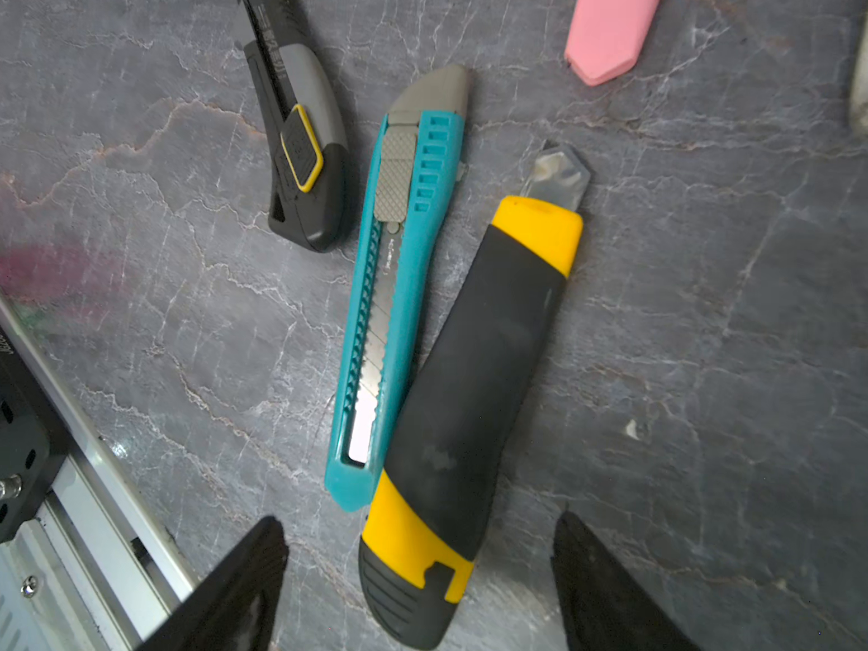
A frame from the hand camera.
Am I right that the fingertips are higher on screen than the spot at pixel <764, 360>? No.
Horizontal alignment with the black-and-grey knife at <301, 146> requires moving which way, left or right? From what I can see, left.
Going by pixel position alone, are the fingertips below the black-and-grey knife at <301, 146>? Yes.
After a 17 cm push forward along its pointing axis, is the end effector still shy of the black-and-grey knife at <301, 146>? No
